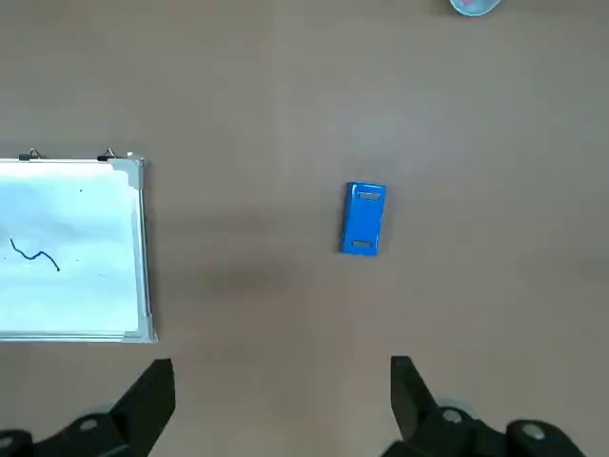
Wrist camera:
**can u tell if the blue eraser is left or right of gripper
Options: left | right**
right

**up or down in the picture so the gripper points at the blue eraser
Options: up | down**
up

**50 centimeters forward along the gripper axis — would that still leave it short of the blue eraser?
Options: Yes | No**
No

